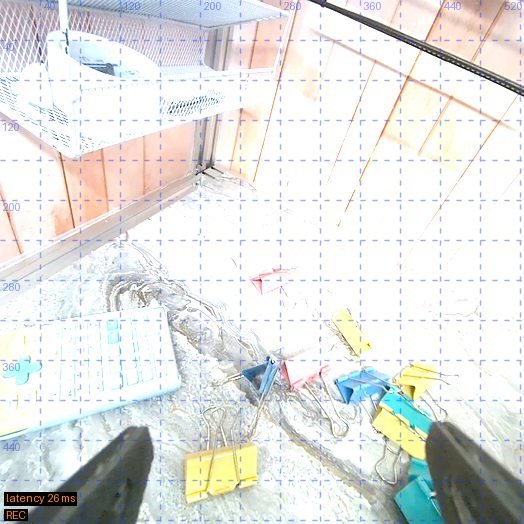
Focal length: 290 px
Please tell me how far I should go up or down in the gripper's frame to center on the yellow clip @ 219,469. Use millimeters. 124 mm down
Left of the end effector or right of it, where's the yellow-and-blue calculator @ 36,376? Left
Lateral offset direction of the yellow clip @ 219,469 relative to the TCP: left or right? Left
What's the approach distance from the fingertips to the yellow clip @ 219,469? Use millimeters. Roughly 62 mm
